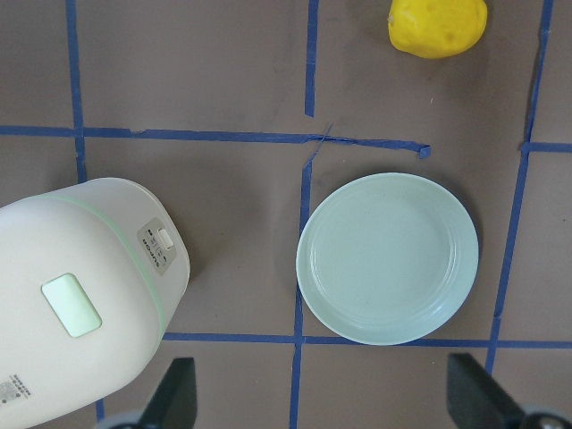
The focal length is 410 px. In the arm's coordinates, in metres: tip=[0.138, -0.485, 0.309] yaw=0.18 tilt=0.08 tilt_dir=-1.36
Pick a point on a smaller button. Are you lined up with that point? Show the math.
Smaller button: pixel (164, 239)
Spot straight below the gripper: (298, 218)
Offset right in the picture ≈ -0.129 m
Offset up in the picture ≈ -0.003 m
Picture right, in the arm's axes = (cos(yaw), sin(yaw)) = (cos(0.18), sin(0.18)) = (0.984, 0.179)
Picture up, in the arm's axes = (-sin(yaw), cos(yaw)) = (-0.179, 0.984)
Move = offset right × picture right + offset up × picture up = -0.129 × (0.984, 0.179) + (-0.003) × (-0.179, 0.984) = (-0.126, -0.026) m
New position = tip + move = (0.138, -0.485) + (-0.126, -0.026) = (0.012, -0.511) m
Length of the move = √((-0.126)² + (-0.026)²) = 0.129 m
Lined up (within 0.02 m)? 0.129 ≥ 0.02, so no
